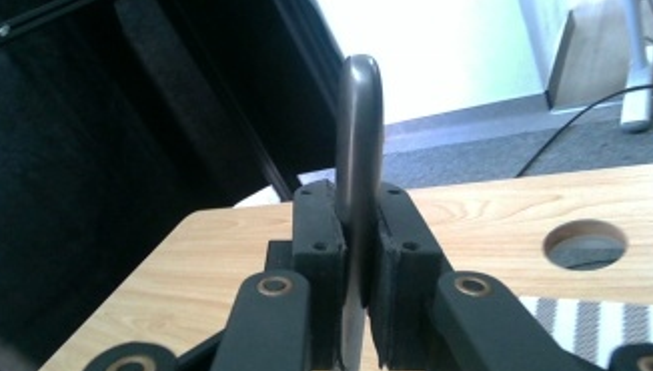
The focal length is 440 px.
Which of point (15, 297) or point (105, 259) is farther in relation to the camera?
point (105, 259)

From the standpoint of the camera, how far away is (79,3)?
1.18 m

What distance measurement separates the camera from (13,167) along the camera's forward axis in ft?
3.61

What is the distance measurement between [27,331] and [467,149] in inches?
60.76

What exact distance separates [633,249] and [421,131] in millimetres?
1722

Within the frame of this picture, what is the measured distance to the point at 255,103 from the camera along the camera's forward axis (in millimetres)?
1529

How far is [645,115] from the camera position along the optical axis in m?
1.29

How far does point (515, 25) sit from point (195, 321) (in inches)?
59.93

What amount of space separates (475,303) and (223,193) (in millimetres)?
1613

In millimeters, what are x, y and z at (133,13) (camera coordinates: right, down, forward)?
(-624, -557, 1384)

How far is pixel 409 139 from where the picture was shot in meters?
1.98

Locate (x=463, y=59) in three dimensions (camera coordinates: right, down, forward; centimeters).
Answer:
(52.6, -48.5, 169.7)

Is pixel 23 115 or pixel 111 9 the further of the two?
pixel 111 9

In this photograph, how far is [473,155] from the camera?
163.3cm

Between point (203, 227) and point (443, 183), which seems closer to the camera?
point (203, 227)

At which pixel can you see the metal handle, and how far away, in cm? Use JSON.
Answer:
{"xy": [357, 181], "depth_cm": 8.6}

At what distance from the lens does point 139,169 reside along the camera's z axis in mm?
1371

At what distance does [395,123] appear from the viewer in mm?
2015
